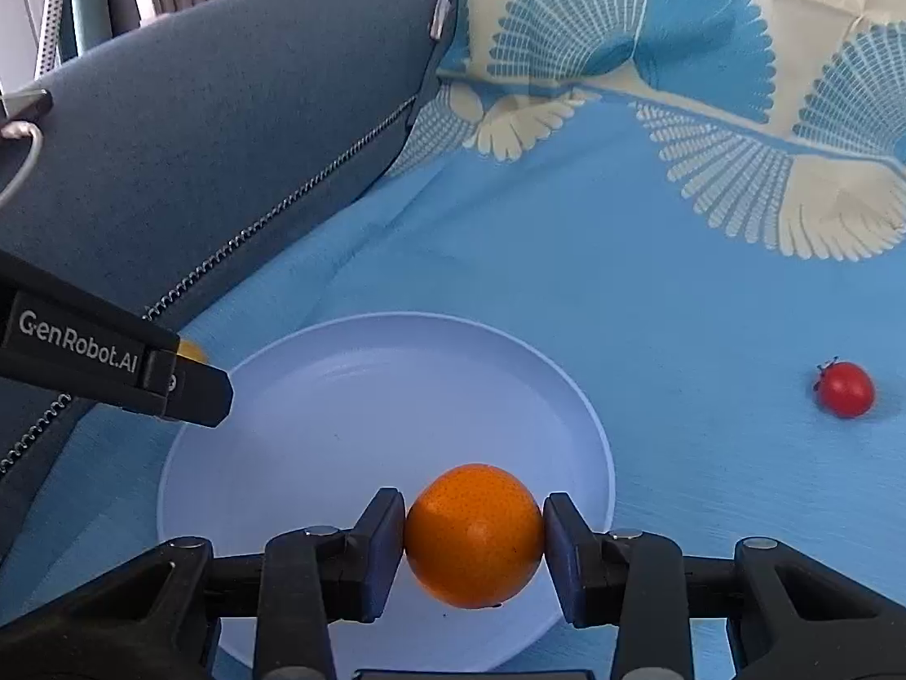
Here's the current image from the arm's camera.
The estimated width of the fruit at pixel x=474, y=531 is 3 centimetres.
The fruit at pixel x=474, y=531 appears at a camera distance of 12 centimetres.
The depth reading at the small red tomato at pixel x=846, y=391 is 27 centimetres.
